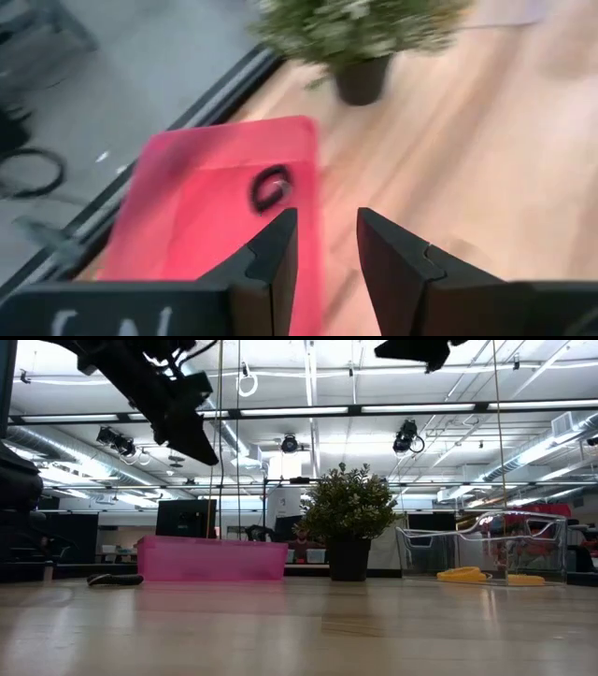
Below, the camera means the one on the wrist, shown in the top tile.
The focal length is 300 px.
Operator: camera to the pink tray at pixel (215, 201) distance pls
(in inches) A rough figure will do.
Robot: 14 inches.
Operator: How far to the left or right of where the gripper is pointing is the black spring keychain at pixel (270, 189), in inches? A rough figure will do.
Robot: Left: 2 inches.
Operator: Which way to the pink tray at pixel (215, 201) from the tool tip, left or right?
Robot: Left.
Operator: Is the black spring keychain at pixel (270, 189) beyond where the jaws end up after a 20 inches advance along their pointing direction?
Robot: No.
